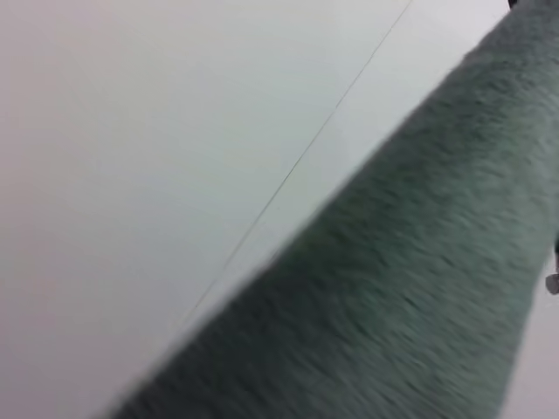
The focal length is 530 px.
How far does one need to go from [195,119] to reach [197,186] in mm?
73

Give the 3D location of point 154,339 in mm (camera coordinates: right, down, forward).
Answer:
(-129, 138, 578)

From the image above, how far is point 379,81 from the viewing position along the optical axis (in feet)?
2.473

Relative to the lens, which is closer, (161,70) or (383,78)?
(161,70)

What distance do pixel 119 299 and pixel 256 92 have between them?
272 millimetres

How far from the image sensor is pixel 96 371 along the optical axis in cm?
53.5

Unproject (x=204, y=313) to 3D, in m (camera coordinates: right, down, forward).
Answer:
(-0.081, 0.120, 0.624)

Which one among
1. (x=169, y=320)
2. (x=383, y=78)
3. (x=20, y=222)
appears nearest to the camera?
(x=20, y=222)

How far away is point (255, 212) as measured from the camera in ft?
2.120

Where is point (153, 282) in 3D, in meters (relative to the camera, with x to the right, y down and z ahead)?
(-0.128, 0.075, 0.566)

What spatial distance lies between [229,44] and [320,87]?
155 millimetres

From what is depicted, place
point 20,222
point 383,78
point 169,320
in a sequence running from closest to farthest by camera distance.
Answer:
point 20,222, point 169,320, point 383,78

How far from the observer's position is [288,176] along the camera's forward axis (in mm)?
673

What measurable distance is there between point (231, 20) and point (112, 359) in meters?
0.371

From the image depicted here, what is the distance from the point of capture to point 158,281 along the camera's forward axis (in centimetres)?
57.0

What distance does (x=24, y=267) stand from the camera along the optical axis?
18.42 inches

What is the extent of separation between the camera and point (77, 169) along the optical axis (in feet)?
1.606

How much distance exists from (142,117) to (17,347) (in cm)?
23.9

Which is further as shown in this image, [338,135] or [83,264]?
[338,135]

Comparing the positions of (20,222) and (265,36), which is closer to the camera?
(20,222)

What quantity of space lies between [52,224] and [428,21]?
1.992 ft

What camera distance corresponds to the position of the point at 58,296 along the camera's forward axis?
0.493 meters

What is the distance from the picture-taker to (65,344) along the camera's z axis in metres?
0.506
